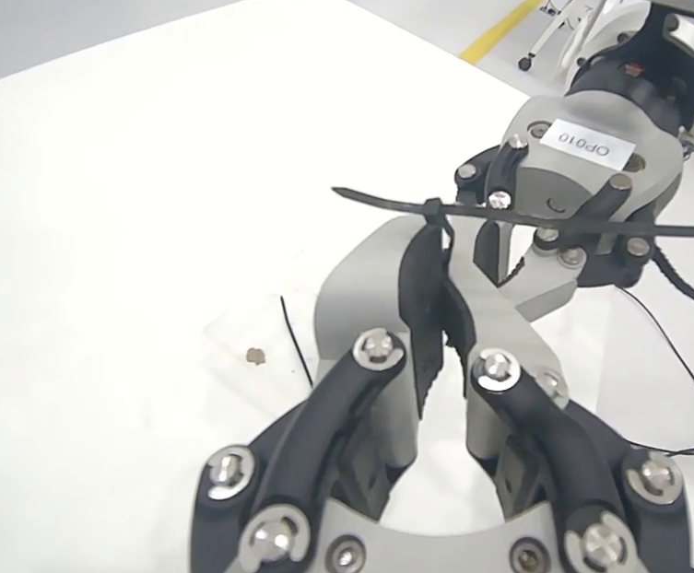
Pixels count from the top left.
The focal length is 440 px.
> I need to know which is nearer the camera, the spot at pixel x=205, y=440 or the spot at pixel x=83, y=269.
The spot at pixel x=205, y=440
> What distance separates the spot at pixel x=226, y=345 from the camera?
31.6 cm
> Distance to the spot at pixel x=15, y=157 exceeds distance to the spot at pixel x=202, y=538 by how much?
29.5 cm
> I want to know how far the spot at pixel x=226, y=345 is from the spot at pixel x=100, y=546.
12.1 cm
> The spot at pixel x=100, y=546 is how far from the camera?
24.3 cm
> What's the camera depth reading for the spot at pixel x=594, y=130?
15.8 cm
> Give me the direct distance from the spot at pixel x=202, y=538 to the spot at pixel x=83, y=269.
30.5 cm
